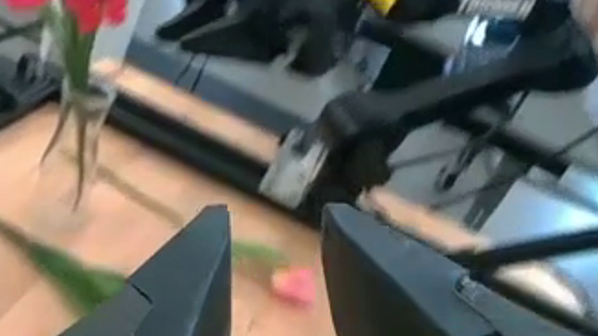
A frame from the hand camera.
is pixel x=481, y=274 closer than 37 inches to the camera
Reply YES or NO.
YES
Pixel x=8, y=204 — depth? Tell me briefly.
That's 21.1 inches.
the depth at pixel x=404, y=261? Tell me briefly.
3.3 inches.
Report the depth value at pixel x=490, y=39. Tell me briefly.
Somewhere near 27.0 inches.
